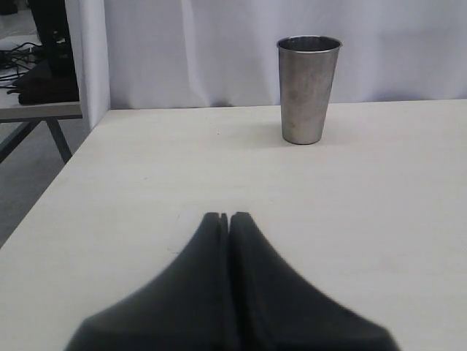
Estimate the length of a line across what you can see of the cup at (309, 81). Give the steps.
Real span ≈ 16.2 cm
Edge pixels: (309, 36), (309, 144)
Span in pixels = 144 - 36 = 108 px
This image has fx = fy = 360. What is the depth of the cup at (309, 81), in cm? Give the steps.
Distance from the camera = focal length * real span / span in pixels = 360 * 16.2 / 108 = 54.0 cm
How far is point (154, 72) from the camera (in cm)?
66.1
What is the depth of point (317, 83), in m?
0.494
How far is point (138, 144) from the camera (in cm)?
58.2
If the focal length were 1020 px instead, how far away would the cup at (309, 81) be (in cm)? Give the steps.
Distance from the camera = focal length * real span / span in pixels = 1020 * 16.2 / 108 = 153.0 cm
